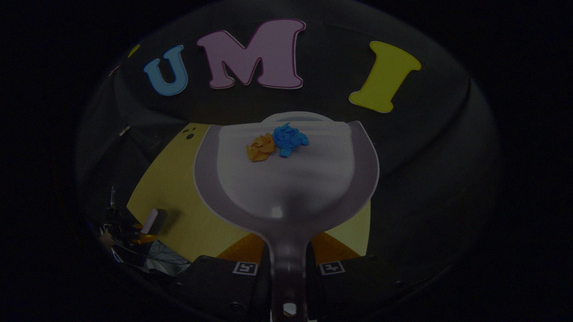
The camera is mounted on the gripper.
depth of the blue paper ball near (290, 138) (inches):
6.5
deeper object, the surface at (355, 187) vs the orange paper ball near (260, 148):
orange paper ball near (260, 148)
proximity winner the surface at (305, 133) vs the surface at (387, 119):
surface at (305, 133)
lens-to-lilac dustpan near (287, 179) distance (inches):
6.4
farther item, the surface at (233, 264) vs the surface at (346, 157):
surface at (346, 157)
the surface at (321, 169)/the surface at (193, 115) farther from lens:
surface at (193, 115)
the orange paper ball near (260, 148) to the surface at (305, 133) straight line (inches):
2.5
